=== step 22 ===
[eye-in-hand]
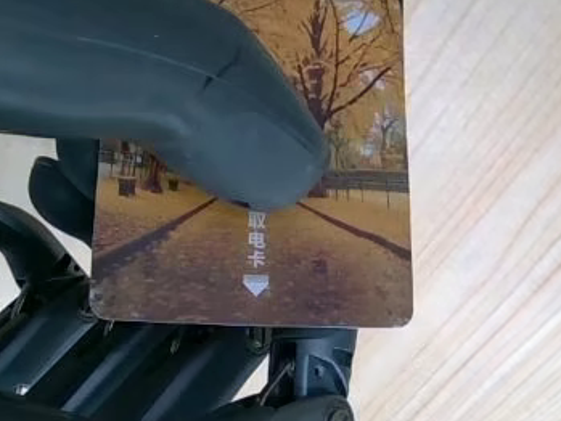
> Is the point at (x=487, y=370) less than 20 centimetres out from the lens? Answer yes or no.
no
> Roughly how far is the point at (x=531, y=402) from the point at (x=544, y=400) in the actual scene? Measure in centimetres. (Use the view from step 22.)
0.6
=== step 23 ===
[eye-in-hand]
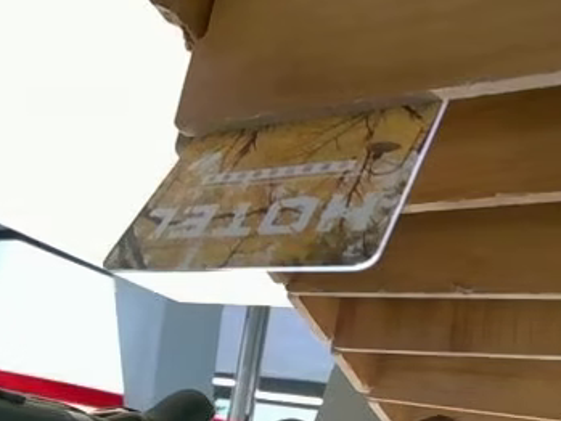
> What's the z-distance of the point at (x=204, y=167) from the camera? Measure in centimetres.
14.3
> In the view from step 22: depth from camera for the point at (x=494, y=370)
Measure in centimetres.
27.6
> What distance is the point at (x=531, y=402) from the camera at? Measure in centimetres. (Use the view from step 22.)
29.4
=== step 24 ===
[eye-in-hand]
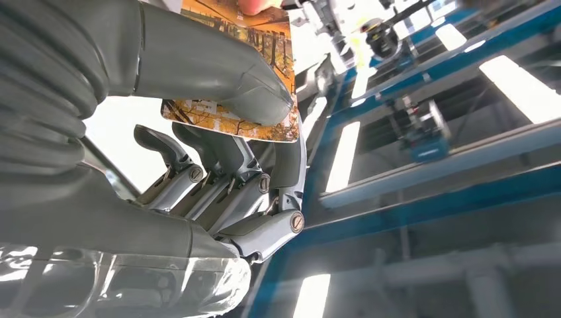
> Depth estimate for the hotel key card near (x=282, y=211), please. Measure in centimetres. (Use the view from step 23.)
11.9
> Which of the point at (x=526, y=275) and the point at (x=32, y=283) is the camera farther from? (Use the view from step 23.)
point at (x=32, y=283)
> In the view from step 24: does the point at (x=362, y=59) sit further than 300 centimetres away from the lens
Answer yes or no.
no
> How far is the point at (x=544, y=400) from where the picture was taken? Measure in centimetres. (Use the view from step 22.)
29.5
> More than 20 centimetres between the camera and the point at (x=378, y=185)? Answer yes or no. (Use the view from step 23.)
no
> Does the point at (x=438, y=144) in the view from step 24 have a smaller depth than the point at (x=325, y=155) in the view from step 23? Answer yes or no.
no
